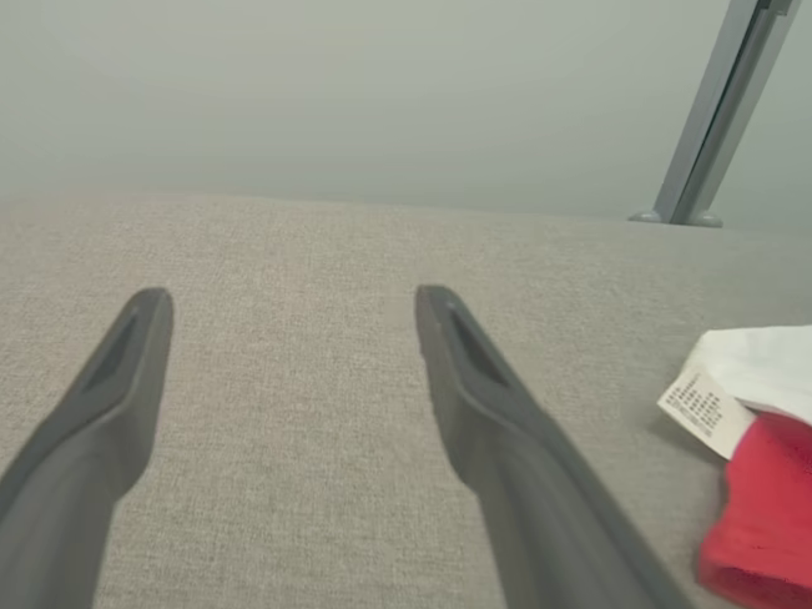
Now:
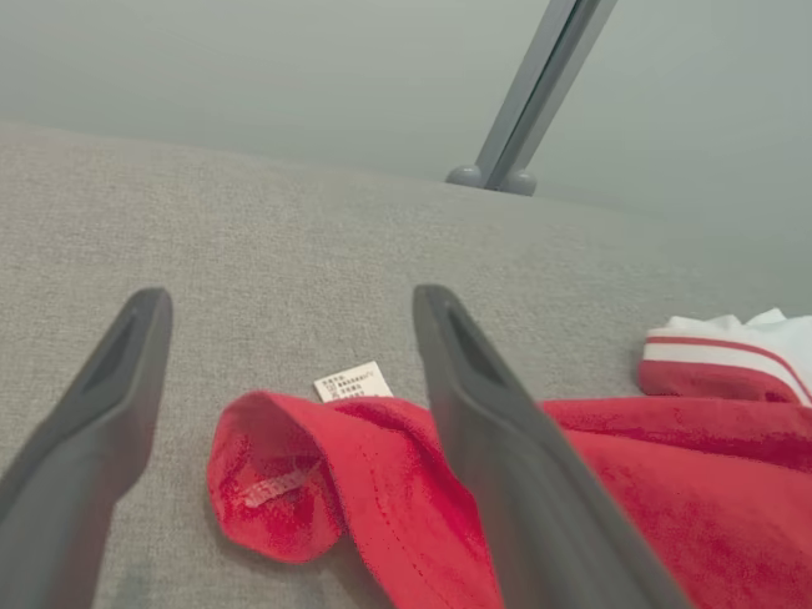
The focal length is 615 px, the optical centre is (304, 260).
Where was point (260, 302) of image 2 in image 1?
[490, 313]
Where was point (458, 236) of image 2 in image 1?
[654, 260]
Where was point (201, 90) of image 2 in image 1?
[386, 165]
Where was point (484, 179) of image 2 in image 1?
[664, 220]
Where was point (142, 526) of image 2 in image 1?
[438, 459]
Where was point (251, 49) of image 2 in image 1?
[429, 125]
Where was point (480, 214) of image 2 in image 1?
[672, 241]
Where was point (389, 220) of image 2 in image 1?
[587, 250]
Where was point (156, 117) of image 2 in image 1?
[348, 192]
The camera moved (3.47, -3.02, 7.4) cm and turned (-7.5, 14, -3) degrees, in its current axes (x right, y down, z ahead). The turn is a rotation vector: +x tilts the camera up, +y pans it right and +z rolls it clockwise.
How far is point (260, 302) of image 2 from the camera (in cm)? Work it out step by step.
Same point in image 1: (490, 313)
Lens distortion: small
Corrected for the turn = (490, 313) rotated by (7.5, -14, 3) degrees = (333, 237)
Parallax in x = 333 - 260 = 73 px
Pixels from centre = 333 - 304 = 29 px
Depth = (focal length × move right - pixels from centre × move ahead) / parallax = (615 × 3.47 - 29 × 7.4) / 73 = (2134.05 - 214.6) / 73 = 1919.45 / 73 = 26.3 cm
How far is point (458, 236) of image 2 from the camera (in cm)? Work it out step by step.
Same point in image 1: (654, 260)
Lens distortion: small
Corrected for the turn = (654, 260) rotated by (7.5, -14, 3) degrees = (479, 196)
Parallax in y = 196 - 236 = -40 px
Pixels from centre = 196 - 260 = -64 px
Depth = (focal length × move down - pixels from centre × move ahead) / parallax = (615 × (-3.02) - (-64) × 7.4) / (-40) = (-1857.3 - (-473.6)) / (-40) = -1383.7 / (-40) = 34.6 cm
